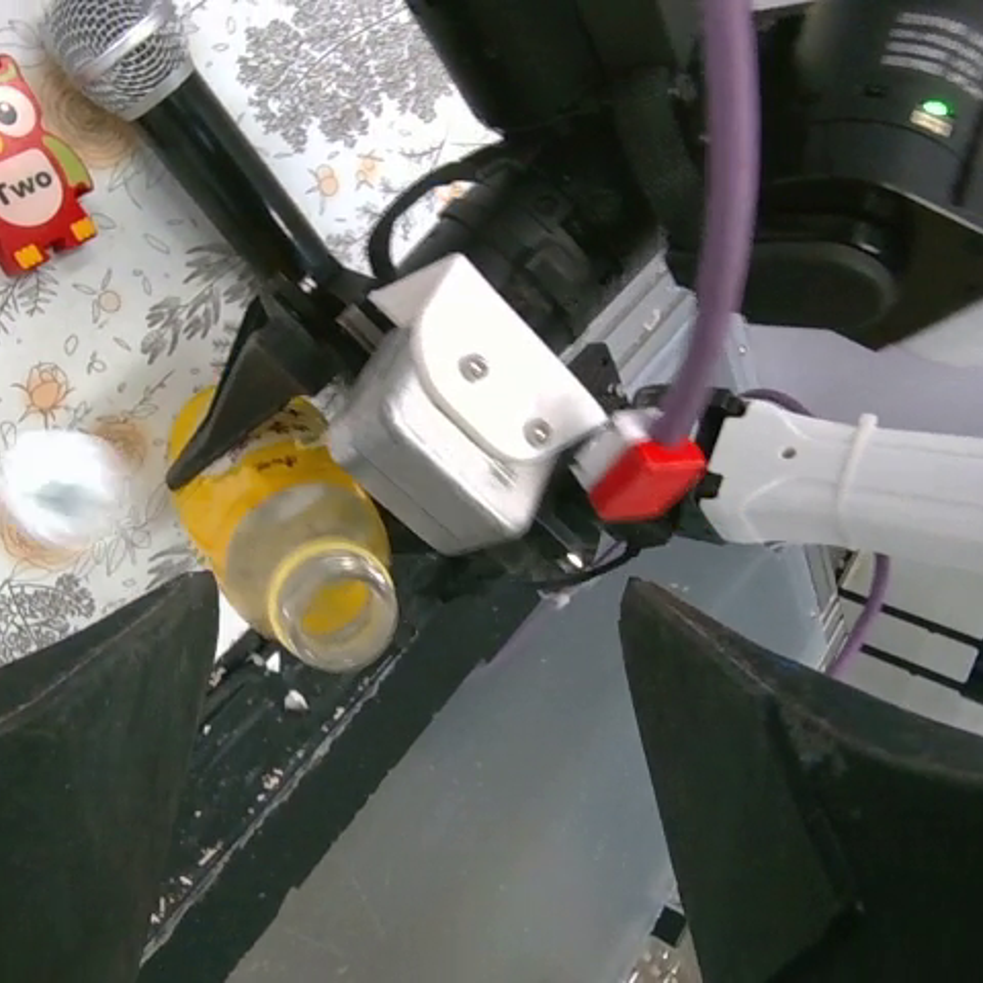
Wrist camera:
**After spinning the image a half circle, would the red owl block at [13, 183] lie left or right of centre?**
Right.

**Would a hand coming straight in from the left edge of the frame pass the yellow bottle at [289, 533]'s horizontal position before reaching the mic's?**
No.

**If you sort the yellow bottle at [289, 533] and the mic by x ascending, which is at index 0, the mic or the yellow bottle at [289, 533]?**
The mic.

